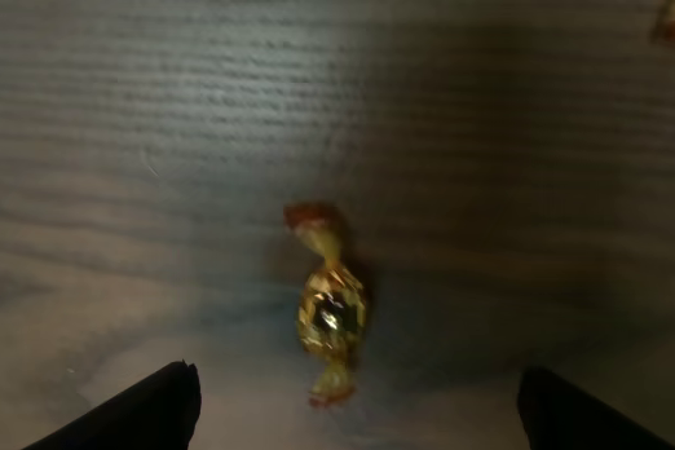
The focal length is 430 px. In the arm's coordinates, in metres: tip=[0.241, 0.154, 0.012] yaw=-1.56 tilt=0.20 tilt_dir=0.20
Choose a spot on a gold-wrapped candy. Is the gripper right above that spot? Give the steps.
Gold-wrapped candy: pixel (329, 310)
Spot straight below the gripper: (368, 326)
Gap right in the image ≈ -0.010 m
Gap up in the image ≈ 0.005 m
Image right, in the arm's axes = (cos(yaw), sin(yaw)) = (cos(-1.56), sin(-1.56)) = (0.011, -1.000)
Image up, in the arm's axes = (-sin(yaw), cos(yaw)) = (1.000, 0.011)
Move = gap right × image right + gap up × image up = -0.010 × (0.011, -1.000) + 0.005 × (1.000, 0.011) = (0.005, 0.010) m
Goal = tip + move = (0.241, 0.154) + (0.005, 0.010) = (0.246, 0.164) m
Distance to move = √(0.005² + 0.010²) = 0.011 m
Lined up (within 0.02 m)? 0.011 < 0.02, so yes
